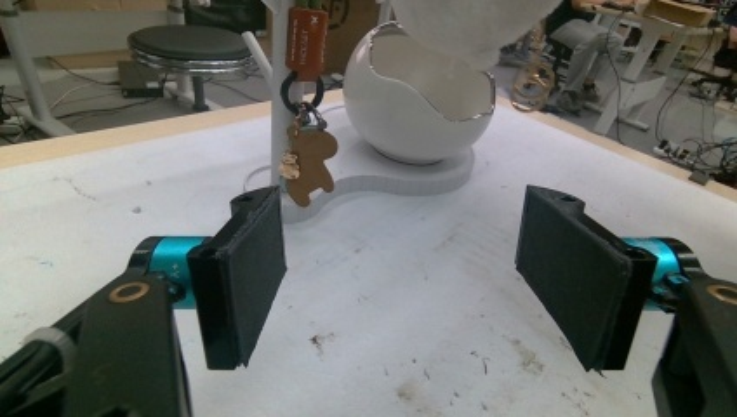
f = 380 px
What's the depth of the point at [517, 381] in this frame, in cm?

19.1 centimetres

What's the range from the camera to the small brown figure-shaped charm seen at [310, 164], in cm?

24.0 centimetres

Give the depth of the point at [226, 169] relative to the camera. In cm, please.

30.7 centimetres

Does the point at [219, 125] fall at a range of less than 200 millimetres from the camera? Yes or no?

No

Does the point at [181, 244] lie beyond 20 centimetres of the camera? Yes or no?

No

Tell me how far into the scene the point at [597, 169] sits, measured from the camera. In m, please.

0.445 metres

